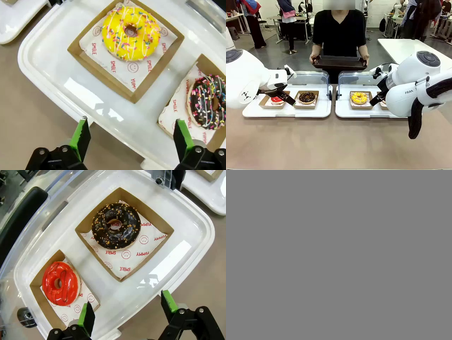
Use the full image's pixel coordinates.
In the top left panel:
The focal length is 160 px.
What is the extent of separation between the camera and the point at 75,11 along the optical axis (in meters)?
0.26

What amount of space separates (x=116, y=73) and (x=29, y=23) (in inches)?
7.85

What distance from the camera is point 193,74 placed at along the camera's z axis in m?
0.24

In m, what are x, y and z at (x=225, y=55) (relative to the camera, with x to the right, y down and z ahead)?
(0.237, -0.063, 0.266)

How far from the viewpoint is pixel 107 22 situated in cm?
22.9

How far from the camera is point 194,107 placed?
0.22 m

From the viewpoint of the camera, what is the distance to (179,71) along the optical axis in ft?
0.83

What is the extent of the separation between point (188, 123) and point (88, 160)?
0.18 meters

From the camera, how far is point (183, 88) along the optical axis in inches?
9.36

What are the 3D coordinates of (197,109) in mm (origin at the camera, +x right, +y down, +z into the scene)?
(129, 38, 214)

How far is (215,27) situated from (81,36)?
26.8 centimetres

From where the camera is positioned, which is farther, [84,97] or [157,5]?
[157,5]

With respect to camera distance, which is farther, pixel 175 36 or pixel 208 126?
pixel 175 36

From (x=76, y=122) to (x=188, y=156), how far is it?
0.625 feet

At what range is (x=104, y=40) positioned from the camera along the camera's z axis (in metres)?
0.23

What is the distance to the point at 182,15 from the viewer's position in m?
0.27

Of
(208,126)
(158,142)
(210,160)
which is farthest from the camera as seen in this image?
(158,142)

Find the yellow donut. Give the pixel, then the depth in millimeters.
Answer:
(131,33), 245 millimeters
